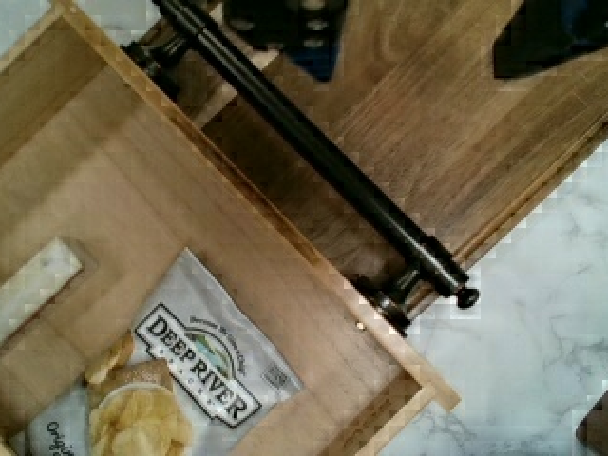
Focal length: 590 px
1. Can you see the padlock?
No
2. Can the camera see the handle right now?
Yes
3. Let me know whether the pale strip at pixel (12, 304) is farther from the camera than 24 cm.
Yes
